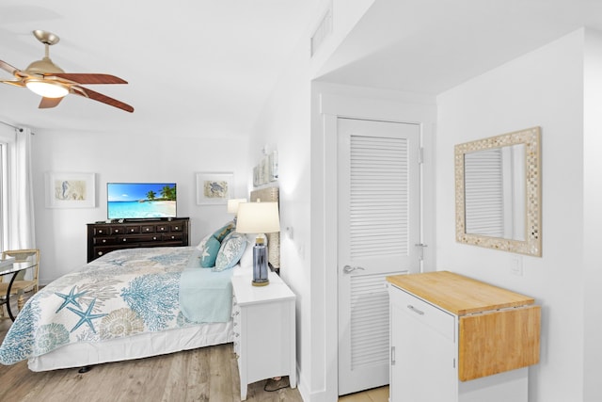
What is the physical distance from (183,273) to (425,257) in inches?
86.2

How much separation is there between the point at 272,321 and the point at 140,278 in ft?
4.64

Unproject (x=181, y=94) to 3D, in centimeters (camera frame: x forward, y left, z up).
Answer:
(332, 137, 121)

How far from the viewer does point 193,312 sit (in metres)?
2.66

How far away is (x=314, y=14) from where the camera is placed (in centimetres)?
184

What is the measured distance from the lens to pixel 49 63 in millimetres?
1980

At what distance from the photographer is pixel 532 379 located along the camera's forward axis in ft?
5.14

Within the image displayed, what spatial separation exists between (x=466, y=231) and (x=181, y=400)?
2.35 meters

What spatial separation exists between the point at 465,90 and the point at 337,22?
3.65 ft

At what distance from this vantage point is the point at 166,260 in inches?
135

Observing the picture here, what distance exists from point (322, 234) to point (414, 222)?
0.79 meters

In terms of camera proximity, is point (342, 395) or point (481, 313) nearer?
point (481, 313)

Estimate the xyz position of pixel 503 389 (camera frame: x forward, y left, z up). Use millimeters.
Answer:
(1475, -1026, -953)

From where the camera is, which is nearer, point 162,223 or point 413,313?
point 413,313

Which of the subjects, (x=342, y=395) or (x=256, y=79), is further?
(x=256, y=79)

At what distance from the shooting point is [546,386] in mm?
1513

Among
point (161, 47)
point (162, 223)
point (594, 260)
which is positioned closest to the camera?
point (594, 260)

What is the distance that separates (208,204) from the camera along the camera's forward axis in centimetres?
555

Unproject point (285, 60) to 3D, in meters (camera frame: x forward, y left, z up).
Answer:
(2.52, 0.13, 1.21)

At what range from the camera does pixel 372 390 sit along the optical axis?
2.15 m

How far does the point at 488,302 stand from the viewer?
1.47m

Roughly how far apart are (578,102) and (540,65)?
0.31 meters

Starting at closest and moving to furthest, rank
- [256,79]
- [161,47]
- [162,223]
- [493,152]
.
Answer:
[493,152], [161,47], [256,79], [162,223]
